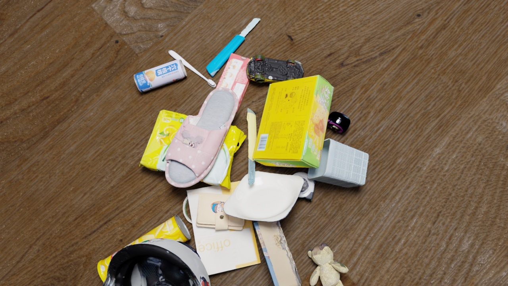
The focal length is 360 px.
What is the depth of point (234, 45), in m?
1.01
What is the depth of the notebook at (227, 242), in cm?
88.2
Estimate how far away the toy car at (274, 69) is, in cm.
97.3
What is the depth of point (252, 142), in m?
0.91
